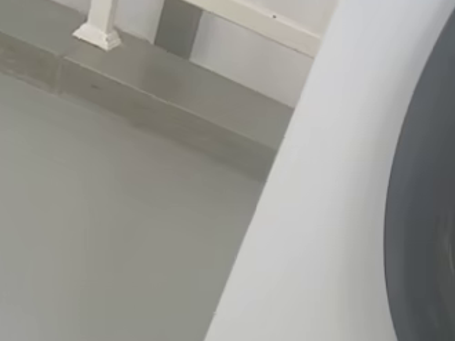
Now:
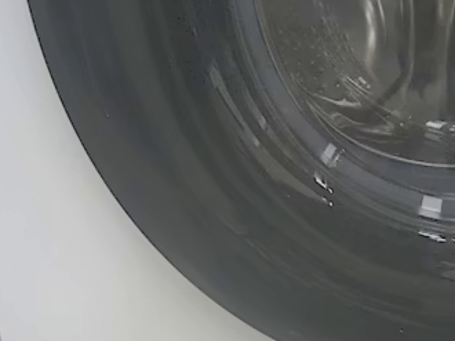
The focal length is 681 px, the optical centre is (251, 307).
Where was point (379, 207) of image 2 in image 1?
out of view
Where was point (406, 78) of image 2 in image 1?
out of view
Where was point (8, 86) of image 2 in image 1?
[323, 176]
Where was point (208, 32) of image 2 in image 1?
out of view
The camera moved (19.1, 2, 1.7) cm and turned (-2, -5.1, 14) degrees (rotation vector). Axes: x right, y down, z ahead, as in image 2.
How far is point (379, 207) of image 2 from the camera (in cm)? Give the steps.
In image 1: out of view, so can't triangulate
Depth by eye ≈ 40.6 cm
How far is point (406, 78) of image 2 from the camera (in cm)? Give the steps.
In image 1: out of view, so can't triangulate
Depth by eye ≈ 40.1 cm
